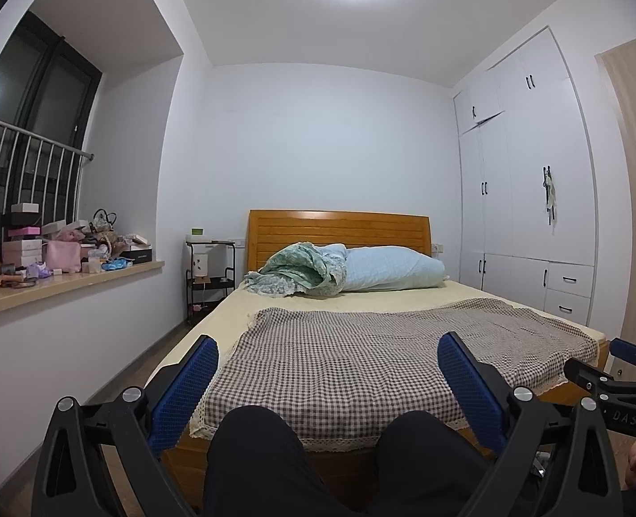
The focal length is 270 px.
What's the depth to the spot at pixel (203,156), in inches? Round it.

95 in

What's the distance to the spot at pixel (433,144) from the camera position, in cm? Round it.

271 cm

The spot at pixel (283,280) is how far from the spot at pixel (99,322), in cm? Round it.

110 cm

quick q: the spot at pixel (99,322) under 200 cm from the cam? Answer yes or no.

yes

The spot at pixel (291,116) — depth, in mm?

2516 mm

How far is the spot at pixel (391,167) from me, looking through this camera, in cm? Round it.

266 cm

